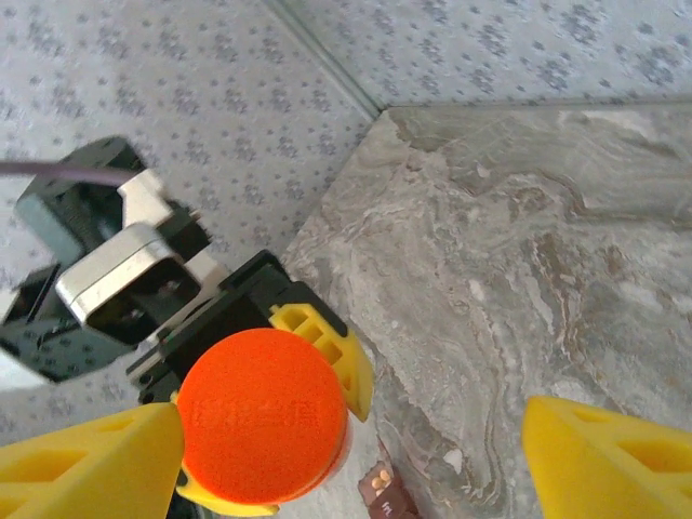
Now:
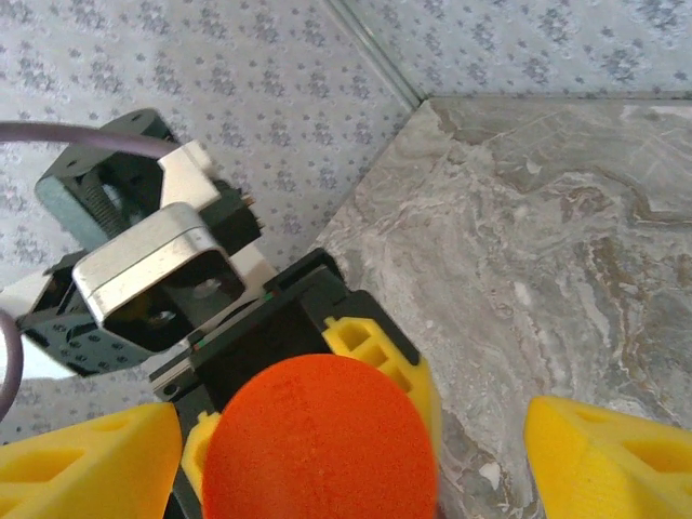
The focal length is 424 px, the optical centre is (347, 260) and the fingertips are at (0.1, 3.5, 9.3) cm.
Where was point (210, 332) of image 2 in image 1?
[176, 327]
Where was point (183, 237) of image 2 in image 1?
[144, 249]
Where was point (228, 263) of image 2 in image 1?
[184, 267]
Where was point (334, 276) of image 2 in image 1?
[278, 272]
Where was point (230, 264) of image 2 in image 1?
[186, 268]
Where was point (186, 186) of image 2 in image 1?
[144, 208]
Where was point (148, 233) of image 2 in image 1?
[116, 247]
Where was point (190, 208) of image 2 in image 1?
[149, 225]
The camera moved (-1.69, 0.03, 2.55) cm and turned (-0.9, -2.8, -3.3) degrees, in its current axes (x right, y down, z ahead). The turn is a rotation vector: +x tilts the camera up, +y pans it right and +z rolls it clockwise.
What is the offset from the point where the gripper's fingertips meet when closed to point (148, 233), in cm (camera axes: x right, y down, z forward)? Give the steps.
Same point in image 1: (116, 247)
Lens distortion: small
With the camera's turn undone = (116, 247) rotated by (0.9, 2.8, 3.3) degrees = (143, 228)
Parallax in x = 143 - 148 = -5 px, too small to triangulate
Estimated depth: about 12.8 cm
Right of the camera = (x - centre x) * depth / focal length = (148 - 347) * 12.8 / 424 = -6.0 cm
Down from the camera = (y - centre y) * depth / focal length = (233 - 260) * 12.8 / 424 = -0.8 cm
From the fingertips = (right, down, depth) - fingertips = (-6.0, -0.8, 12.8) - (0.1, 3.5, 9.3) = (-6.1, -4.3, 3.5) cm
Between the fingers? no
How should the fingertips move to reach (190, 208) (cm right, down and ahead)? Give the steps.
Same point in image 1: (149, 225)
Lens distortion: too large to triangulate
Estimated depth: about 13.6 cm
Right of the camera = (x - centre x) * depth / focal length = (190 - 347) * 13.6 / 424 = -5.0 cm
Down from the camera = (y - centre y) * depth / focal length = (208 - 260) * 13.6 / 424 = -1.7 cm
From the fingertips = (right, down, depth) - fingertips = (-5.0, -1.7, 13.6) - (0.1, 3.5, 9.3) = (-5.1, -5.2, 4.3) cm
Between the fingers? no
